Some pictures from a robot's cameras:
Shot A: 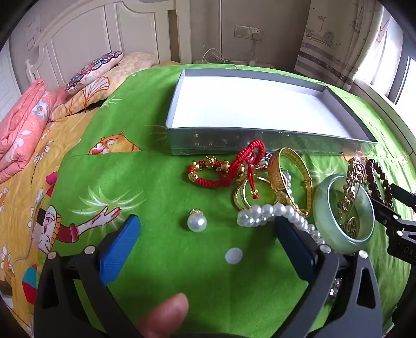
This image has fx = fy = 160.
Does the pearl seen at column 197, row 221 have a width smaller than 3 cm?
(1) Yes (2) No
(1) Yes
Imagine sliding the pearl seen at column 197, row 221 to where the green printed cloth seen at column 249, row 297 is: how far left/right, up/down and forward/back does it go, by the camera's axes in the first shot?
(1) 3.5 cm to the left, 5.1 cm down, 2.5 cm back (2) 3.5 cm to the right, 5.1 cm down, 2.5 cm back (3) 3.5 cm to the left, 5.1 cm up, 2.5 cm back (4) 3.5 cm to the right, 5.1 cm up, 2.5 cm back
(2) 3.5 cm to the right, 5.1 cm down, 2.5 cm back
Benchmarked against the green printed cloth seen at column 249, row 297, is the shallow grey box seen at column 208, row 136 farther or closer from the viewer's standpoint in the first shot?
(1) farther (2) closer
(1) farther
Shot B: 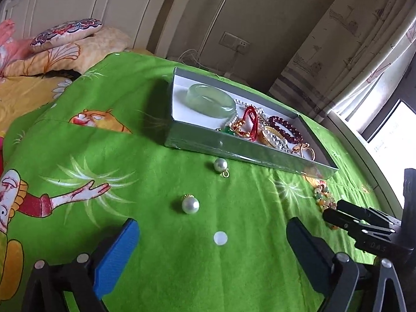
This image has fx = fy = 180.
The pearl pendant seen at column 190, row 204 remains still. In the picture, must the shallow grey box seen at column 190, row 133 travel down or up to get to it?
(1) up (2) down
(2) down
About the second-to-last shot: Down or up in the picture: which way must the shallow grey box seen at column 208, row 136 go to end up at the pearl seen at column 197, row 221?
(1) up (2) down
(2) down
